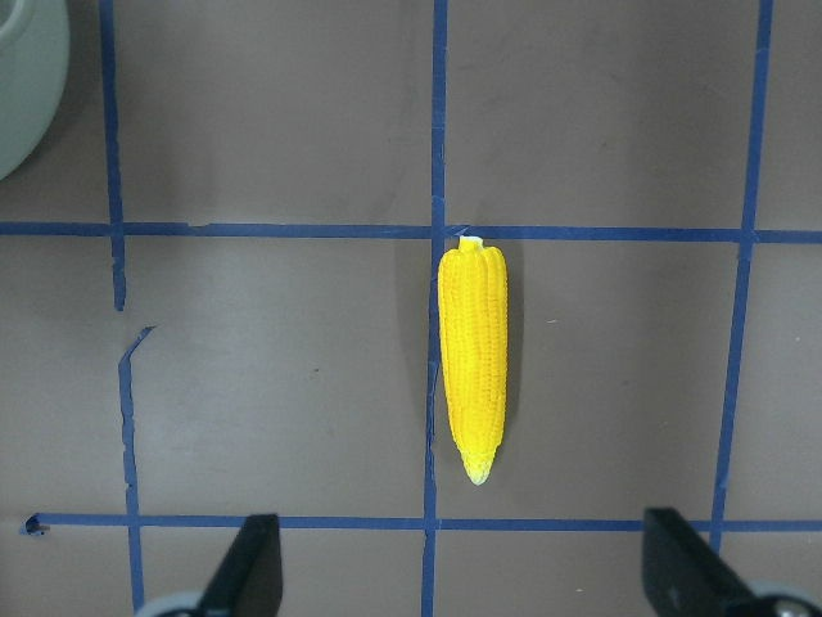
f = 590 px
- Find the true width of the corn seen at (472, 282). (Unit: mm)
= 47
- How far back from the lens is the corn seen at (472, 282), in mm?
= 413
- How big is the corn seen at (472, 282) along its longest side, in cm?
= 18.7
